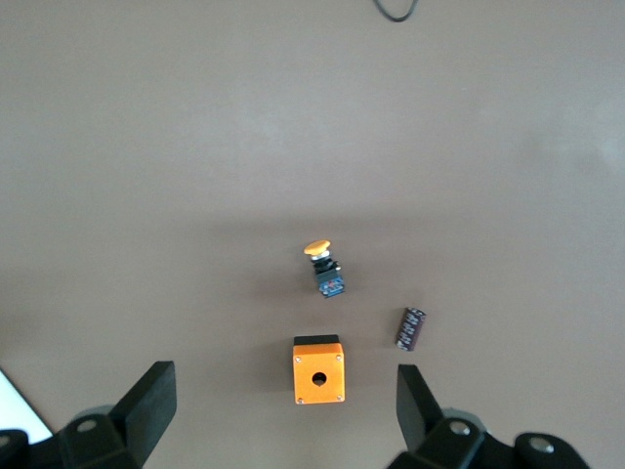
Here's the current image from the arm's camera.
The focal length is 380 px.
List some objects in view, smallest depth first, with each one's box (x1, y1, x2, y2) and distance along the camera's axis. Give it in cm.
- yellow push button switch: [293, 335, 346, 405]; 54.1 cm
- black cylindrical capacitor: [396, 308, 427, 351]; 57.8 cm

